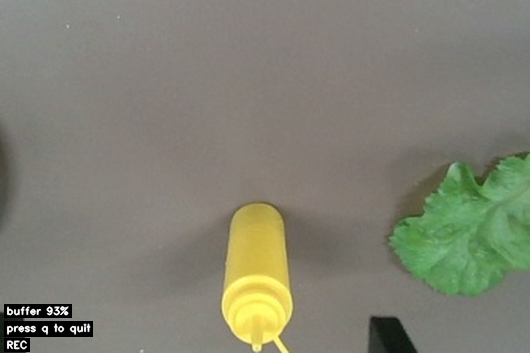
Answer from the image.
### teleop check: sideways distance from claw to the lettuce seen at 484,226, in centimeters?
22.4 right

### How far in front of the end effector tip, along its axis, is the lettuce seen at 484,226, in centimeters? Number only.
33.0

